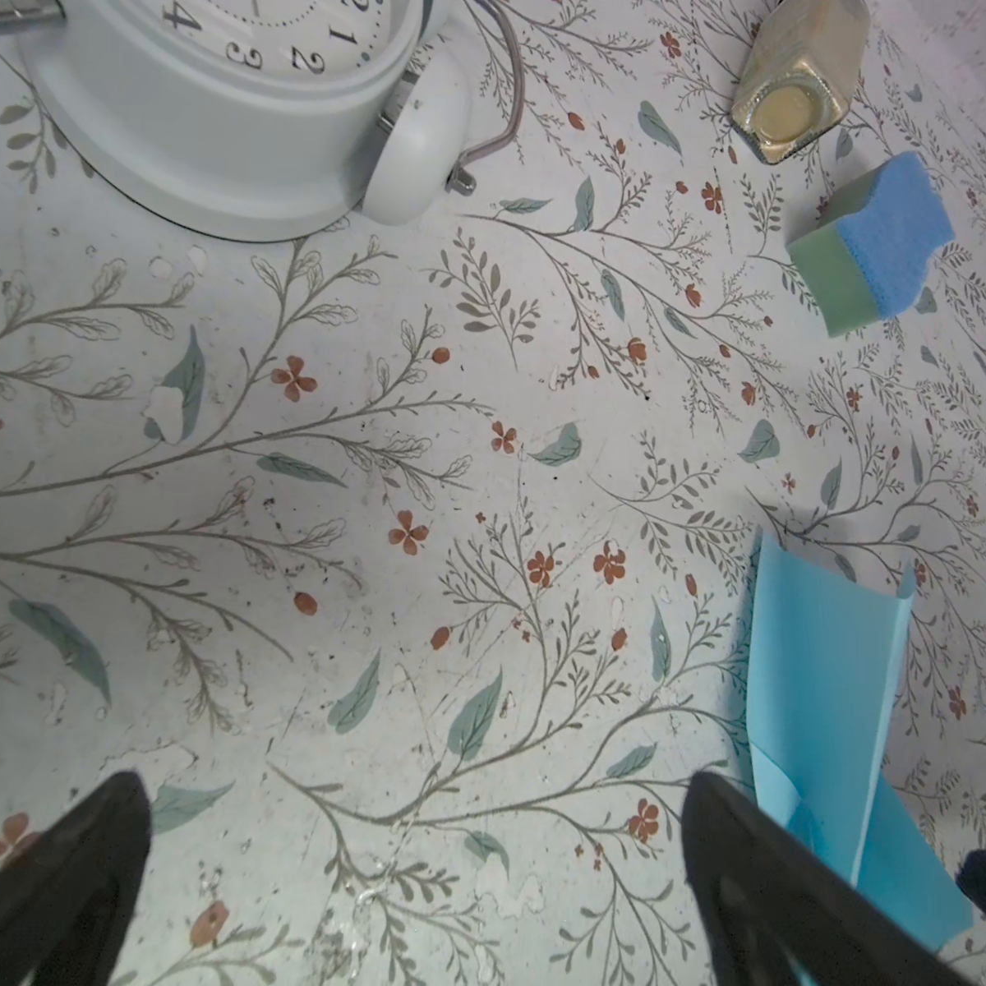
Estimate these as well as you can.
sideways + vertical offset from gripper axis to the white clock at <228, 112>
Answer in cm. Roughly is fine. left: 4cm, then up: 10cm
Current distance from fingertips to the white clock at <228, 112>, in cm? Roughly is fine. 15cm
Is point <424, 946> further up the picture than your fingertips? no
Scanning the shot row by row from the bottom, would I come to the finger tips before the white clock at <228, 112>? yes
